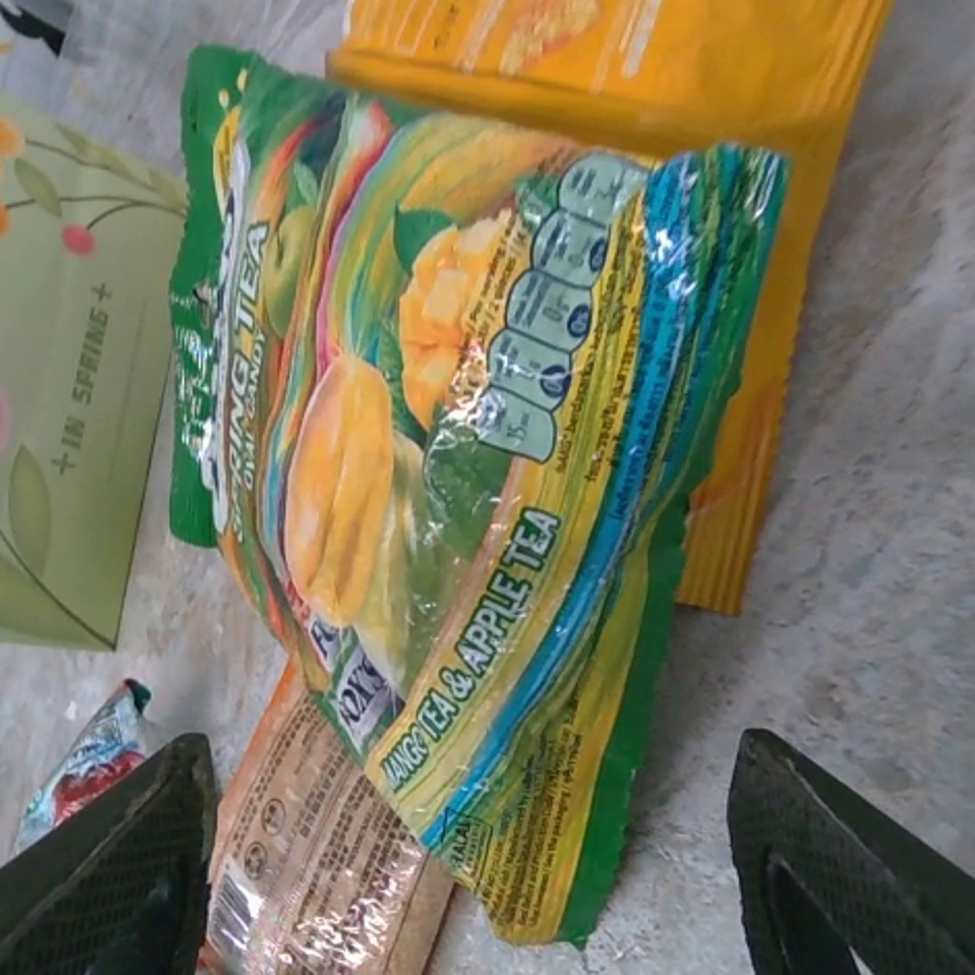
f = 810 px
What's the lateral misalignment of the green packet near 460,332 relative to the jaws (mm)? Digits only. Use signs: + is right. -2
What's the lateral misalignment of the yellow packet near 663,69 relative to the jaws (mm)? Digits only. Count right as positive. 27
